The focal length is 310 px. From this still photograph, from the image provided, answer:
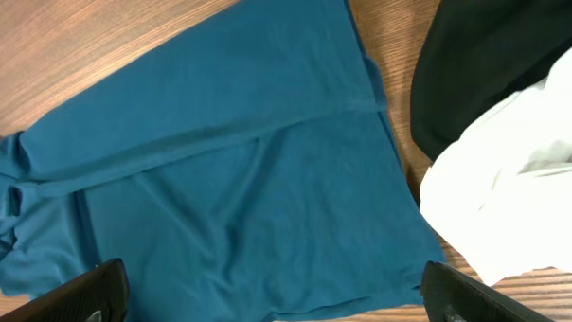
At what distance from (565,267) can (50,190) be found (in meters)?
0.58

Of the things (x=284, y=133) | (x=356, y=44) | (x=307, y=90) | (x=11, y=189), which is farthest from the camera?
(x=11, y=189)

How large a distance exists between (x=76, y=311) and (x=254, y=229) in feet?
0.93

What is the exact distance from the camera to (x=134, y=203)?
1.323ft

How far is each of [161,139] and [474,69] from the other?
323 mm

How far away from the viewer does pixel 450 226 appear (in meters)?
0.26

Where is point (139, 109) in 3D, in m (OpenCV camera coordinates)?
(-0.179, -0.063, 0.371)

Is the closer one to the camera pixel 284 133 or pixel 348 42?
pixel 348 42

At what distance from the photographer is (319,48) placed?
10.71 inches

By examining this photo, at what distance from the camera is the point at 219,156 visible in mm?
348

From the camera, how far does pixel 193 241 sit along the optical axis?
378mm

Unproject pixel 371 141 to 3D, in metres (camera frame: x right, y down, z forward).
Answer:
(0.080, -0.018, 0.290)

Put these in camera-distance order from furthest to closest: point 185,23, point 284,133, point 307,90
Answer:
point 185,23 > point 284,133 > point 307,90

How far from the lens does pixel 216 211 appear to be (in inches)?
14.19

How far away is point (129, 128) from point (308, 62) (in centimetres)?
24.4

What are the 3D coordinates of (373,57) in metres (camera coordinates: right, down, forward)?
(0.080, -0.094, 0.281)

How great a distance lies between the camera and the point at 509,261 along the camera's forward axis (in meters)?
0.24

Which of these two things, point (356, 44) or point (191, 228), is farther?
point (191, 228)

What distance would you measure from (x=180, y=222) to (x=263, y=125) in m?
0.17

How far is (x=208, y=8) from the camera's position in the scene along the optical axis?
32.6 centimetres

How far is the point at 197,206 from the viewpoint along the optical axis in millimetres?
369

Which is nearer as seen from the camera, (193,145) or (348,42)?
(348,42)

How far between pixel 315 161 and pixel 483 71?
0.16 metres
